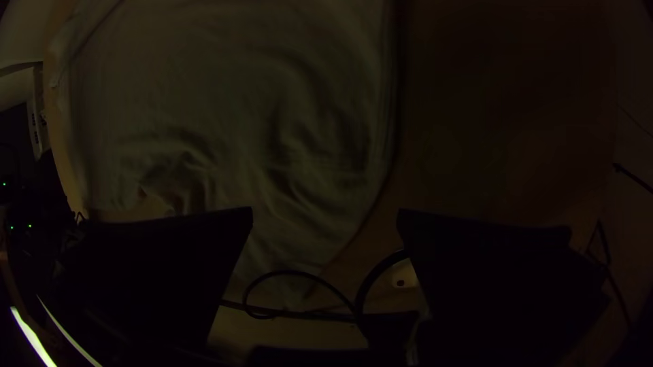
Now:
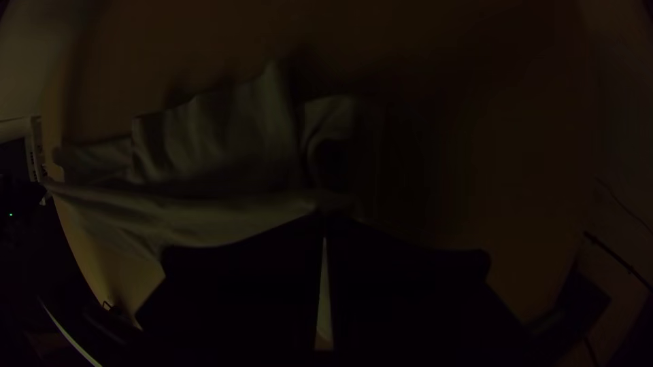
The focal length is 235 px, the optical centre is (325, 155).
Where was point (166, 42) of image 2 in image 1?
out of view
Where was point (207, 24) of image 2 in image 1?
out of view
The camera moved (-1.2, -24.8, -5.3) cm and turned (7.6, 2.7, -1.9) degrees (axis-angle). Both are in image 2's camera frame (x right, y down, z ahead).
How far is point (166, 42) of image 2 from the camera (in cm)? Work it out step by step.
Match in image 1: out of view, so can't triangulate
Depth by eye ≈ 17.2 cm
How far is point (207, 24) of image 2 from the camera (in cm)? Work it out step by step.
Match in image 1: out of view, so can't triangulate
Depth by eye ≈ 16.4 cm
